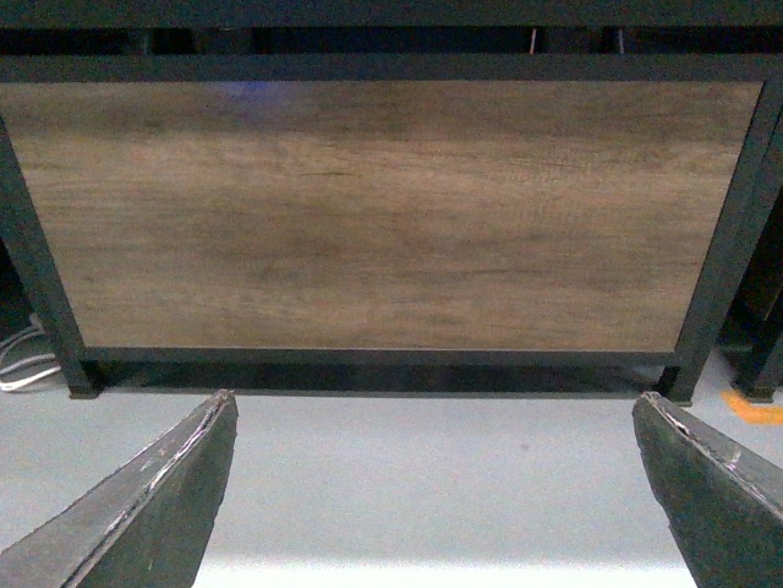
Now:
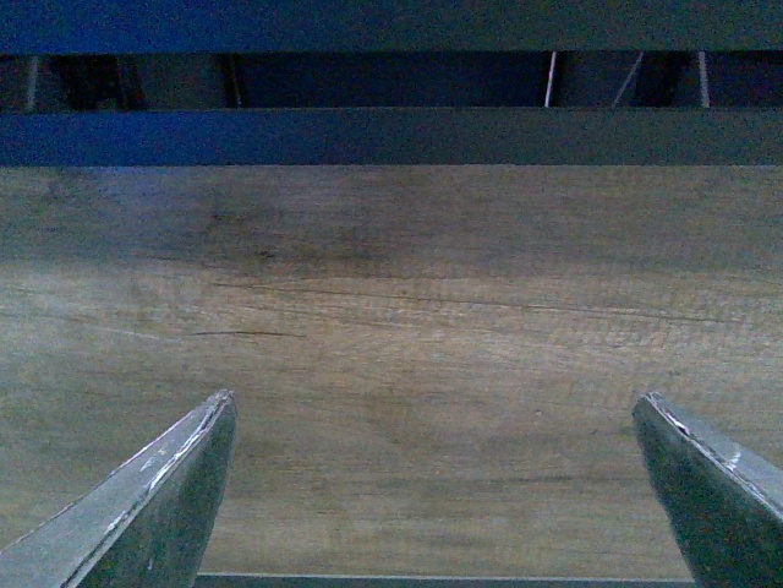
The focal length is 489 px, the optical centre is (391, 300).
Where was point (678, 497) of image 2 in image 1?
on the gripper
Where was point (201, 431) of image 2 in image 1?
on the gripper
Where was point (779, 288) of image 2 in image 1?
moved
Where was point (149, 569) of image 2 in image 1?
on the gripper
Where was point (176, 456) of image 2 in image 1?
on the gripper
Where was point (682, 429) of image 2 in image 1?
on the gripper
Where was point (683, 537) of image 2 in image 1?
on the gripper
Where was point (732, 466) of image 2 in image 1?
on the gripper
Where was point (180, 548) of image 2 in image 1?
on the gripper
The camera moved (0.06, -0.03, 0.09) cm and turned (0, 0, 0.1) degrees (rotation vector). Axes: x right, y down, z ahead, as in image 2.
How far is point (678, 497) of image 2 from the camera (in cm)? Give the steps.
Match in image 1: it moves with the camera, so can't triangulate
Depth by eye ≈ 8.7 cm
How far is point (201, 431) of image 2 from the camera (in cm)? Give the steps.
Match in image 1: it moves with the camera, so can't triangulate
Depth by eye ≈ 8.4 cm
